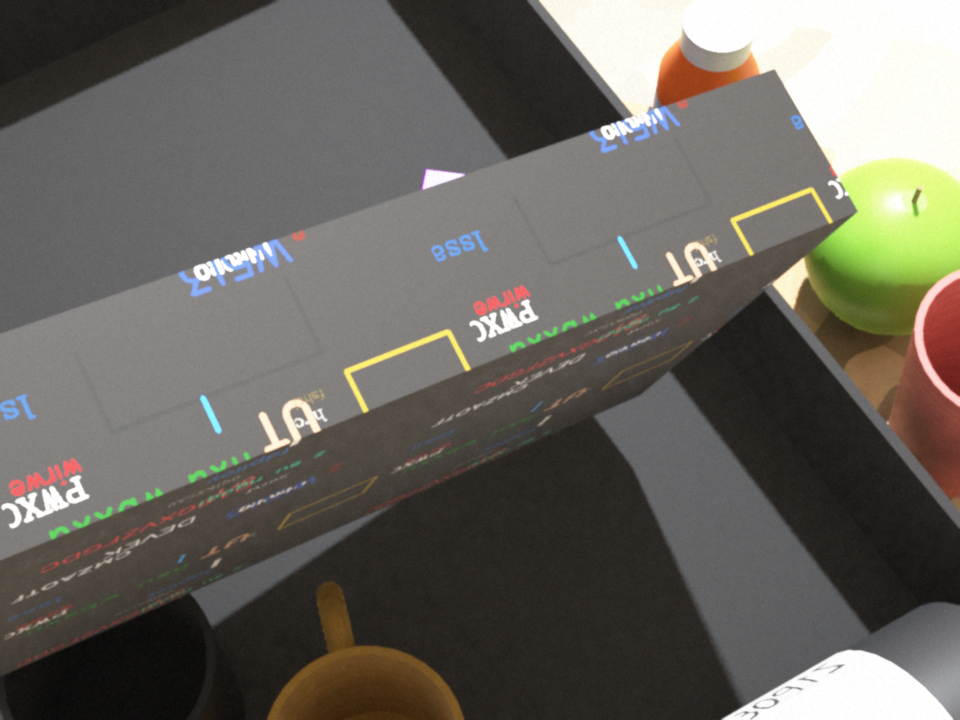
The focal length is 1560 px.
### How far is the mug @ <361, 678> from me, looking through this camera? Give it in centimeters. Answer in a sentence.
The photo places the mug @ <361, 678> at a depth of 57.0 centimeters.

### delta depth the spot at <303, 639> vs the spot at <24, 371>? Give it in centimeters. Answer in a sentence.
Along the depth axis, the spot at <303, 639> lies beyond the spot at <24, 371> by 23.8 centimeters.

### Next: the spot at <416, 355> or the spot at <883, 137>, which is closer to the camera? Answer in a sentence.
Between the spot at <416, 355> and the spot at <883, 137>, the lens is nearest to the spot at <416, 355>.

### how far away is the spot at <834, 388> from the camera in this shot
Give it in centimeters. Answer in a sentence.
The photo places the spot at <834, 388> at a depth of 60.9 centimeters.

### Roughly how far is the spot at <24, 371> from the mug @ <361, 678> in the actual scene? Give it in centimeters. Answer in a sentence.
The mug @ <361, 678> lies at a distance from the spot at <24, 371> of about 22.3 centimeters.

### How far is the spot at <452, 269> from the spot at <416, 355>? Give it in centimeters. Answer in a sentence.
Going straight from the spot at <452, 269> to the spot at <416, 355> covers 2.9 centimeters.

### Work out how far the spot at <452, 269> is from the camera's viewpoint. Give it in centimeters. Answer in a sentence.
The z-distance from the camera to the spot at <452, 269> is 43.9 centimeters.

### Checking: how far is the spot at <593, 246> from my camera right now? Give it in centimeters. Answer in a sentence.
Seen from the camera, the spot at <593, 246> lies at a depth of 45.7 centimeters.

